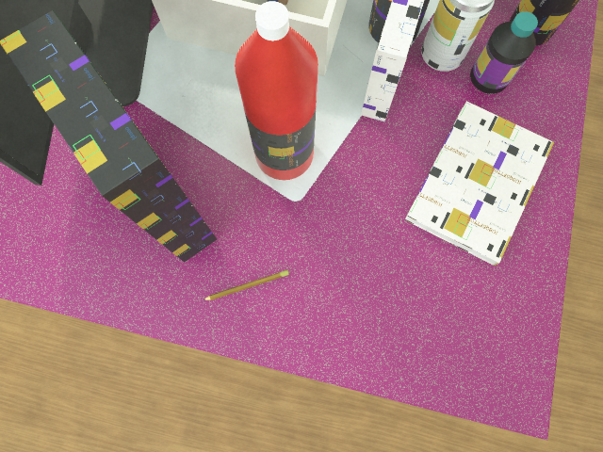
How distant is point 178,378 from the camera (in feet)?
4.37

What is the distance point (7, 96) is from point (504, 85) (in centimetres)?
67.4

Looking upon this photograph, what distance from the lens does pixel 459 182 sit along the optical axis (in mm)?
719

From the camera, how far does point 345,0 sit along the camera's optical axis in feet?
2.60

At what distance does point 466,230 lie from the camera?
701 millimetres

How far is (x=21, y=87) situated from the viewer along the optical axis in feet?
1.97

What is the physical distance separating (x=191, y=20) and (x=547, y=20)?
523 millimetres

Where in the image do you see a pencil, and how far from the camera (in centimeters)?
(247, 285), 69.5 centimeters

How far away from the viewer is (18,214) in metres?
0.73

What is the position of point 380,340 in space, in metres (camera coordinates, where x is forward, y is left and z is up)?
(0.682, -0.107, -0.156)

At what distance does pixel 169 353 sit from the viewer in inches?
53.02

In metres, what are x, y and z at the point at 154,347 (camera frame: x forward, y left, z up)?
(1.351, 0.396, -0.327)

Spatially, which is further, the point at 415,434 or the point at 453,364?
the point at 415,434

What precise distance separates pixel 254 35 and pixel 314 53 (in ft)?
0.24

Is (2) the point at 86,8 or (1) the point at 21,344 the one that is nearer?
(2) the point at 86,8

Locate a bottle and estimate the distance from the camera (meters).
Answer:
(504, 54), 0.688 meters

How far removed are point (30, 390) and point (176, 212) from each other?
3.511 feet

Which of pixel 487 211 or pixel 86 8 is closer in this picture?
pixel 487 211

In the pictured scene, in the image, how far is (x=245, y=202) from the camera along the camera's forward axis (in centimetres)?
73.3
